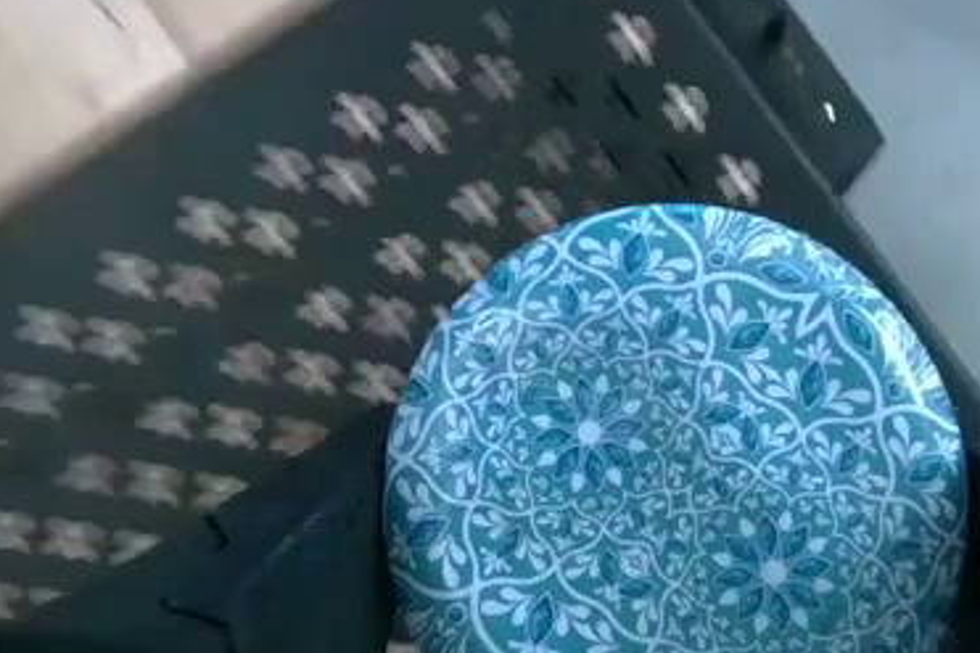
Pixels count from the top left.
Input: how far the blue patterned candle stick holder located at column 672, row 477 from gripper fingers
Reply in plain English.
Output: The blue patterned candle stick holder located at column 672, row 477 sits 2.3 cm from the gripper's fingertips.
